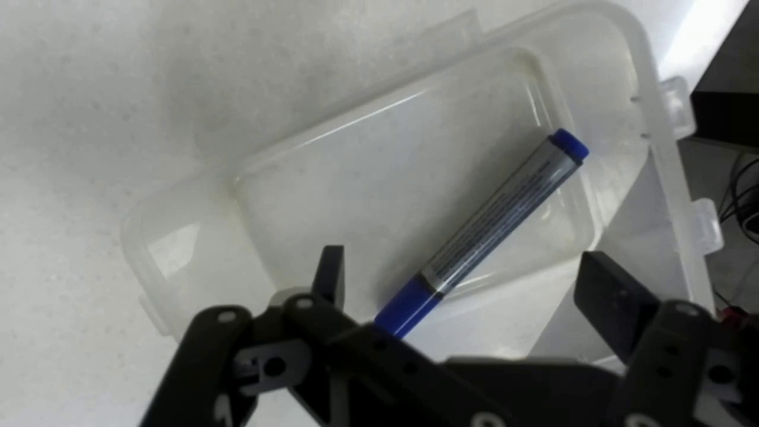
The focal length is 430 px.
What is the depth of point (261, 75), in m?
0.200
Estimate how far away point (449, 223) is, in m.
0.215
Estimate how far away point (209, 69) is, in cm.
20.0
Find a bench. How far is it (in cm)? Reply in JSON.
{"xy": [77, 195], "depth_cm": 22.5}
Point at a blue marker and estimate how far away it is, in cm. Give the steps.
Location: (495, 222)
Edge pixels: (467, 221), (495, 248)
Span in the image = sqrt((495 - 467)**2 + (248 - 221)**2) = 39 px
True span ~ 1.8 cm
Distance from the camera = focal length * true span / span in the image = 430 * 1.8 / 39 = 19.8 cm
